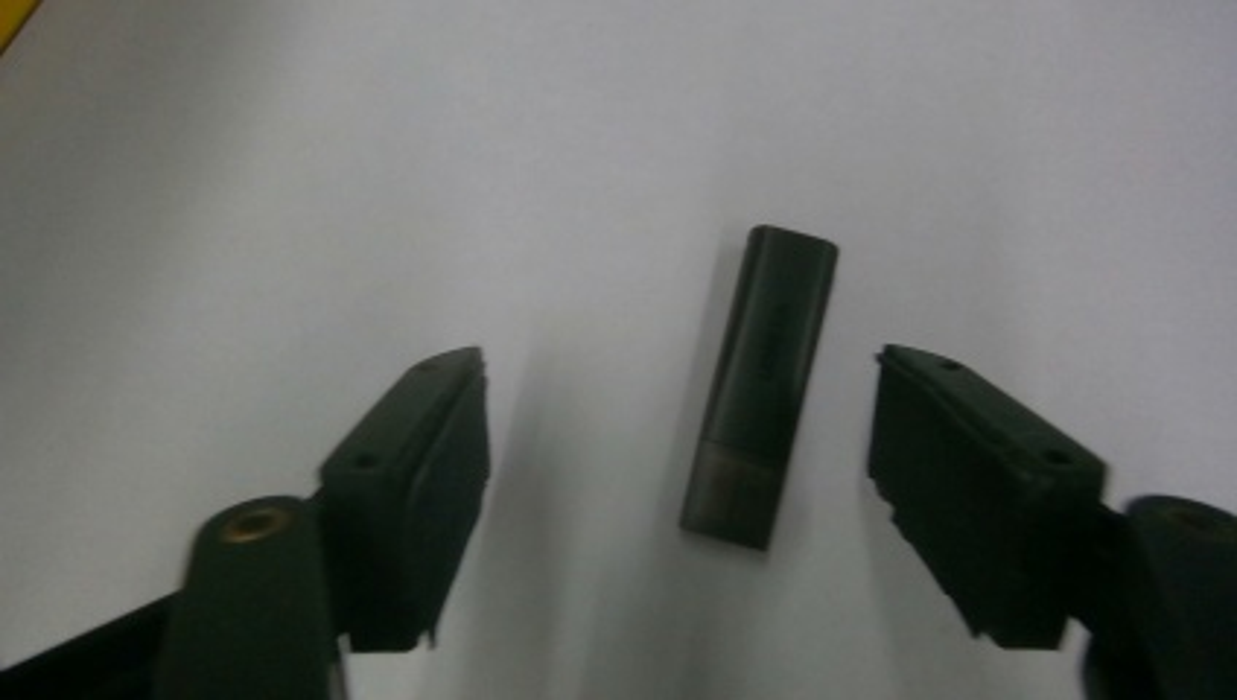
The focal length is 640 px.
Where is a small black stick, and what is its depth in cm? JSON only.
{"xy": [759, 386], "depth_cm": 12.0}
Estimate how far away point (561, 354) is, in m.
0.128
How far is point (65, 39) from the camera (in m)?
0.149
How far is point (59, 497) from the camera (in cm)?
11.7
